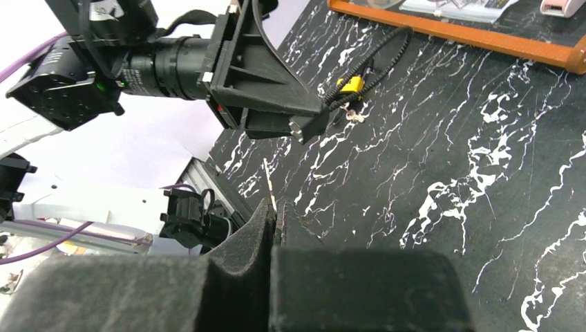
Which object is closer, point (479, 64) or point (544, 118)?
point (544, 118)

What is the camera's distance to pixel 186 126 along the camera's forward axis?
79.8cm

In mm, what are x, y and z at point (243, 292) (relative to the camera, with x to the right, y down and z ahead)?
(-9, 22, 52)

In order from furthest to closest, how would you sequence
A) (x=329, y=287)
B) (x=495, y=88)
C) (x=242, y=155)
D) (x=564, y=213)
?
(x=242, y=155)
(x=495, y=88)
(x=564, y=213)
(x=329, y=287)

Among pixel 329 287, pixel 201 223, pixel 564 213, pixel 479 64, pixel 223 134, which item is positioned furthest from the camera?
pixel 223 134

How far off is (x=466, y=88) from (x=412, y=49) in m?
0.130

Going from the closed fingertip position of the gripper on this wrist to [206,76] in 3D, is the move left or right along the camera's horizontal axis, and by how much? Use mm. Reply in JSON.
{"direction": "left", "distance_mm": 60}

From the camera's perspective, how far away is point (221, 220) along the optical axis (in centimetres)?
57.9

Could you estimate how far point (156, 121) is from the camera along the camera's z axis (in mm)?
752

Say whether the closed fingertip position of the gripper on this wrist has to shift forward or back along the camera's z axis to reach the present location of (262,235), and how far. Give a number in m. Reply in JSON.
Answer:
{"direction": "back", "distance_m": 0.056}

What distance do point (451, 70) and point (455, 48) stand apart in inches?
1.54

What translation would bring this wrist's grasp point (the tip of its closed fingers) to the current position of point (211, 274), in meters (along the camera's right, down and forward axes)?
(-0.003, -0.003, -0.109)

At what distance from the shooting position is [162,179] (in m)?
0.825

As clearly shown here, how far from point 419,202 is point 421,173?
39 mm

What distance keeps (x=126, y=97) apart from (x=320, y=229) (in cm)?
55.6

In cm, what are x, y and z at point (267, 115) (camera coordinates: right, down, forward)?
(-2.4, -5.0, 28.3)

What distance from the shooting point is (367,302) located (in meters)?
0.030

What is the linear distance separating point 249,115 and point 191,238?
322mm

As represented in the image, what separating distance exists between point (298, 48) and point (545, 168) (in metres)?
0.563

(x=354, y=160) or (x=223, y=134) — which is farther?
(x=223, y=134)

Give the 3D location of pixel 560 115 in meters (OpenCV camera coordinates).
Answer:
(0.286, -0.057, 0.318)

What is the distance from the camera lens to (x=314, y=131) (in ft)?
0.843

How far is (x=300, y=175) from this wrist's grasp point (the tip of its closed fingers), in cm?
39.4

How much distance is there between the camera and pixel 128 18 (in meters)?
0.240

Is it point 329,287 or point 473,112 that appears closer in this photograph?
point 329,287

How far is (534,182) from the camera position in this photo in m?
0.309

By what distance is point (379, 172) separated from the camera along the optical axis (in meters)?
0.436
